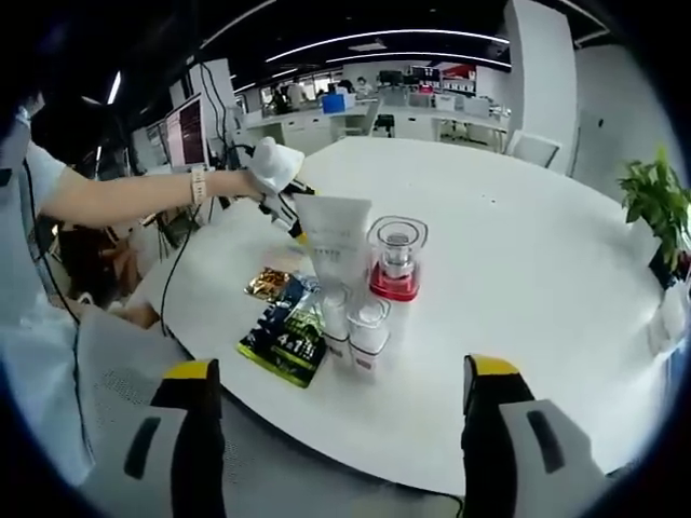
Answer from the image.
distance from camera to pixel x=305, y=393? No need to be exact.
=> 0.22 meters
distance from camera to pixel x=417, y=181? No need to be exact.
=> 0.58 meters
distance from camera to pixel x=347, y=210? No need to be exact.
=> 0.15 meters
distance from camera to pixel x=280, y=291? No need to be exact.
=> 0.34 meters
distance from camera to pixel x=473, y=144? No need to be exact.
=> 3.14 meters
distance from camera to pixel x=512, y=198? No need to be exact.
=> 0.48 meters
